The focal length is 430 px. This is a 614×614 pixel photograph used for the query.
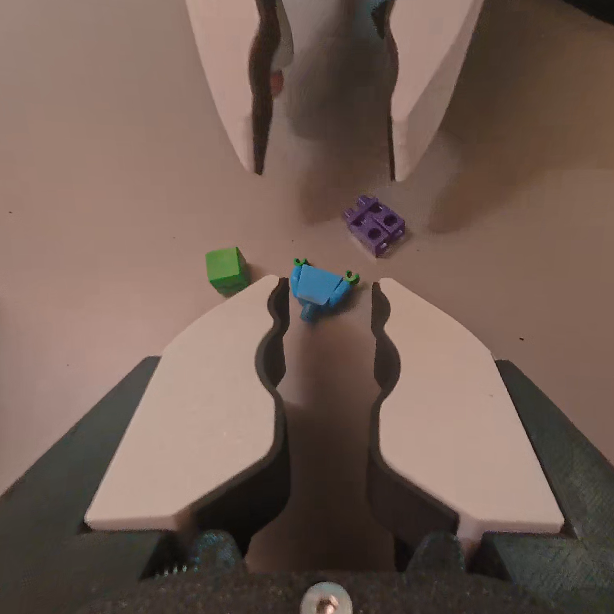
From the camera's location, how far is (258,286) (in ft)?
0.392

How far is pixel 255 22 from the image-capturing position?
12.8 centimetres

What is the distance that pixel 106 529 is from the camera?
6.2 centimetres

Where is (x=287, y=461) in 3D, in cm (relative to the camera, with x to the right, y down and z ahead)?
(-0.3, 2.8, 7.9)

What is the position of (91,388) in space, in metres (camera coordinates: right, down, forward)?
(-0.078, 0.030, 0.162)

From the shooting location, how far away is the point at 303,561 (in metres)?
0.131

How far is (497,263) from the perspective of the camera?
155 millimetres

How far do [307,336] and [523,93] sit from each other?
0.455ft

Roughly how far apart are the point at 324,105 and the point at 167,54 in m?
0.087

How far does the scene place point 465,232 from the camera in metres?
0.161

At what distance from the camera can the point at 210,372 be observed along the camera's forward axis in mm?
90

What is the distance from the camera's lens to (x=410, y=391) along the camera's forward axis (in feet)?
0.275

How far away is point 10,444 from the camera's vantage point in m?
0.159

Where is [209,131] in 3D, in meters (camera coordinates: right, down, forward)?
(-0.043, -0.078, 0.197)
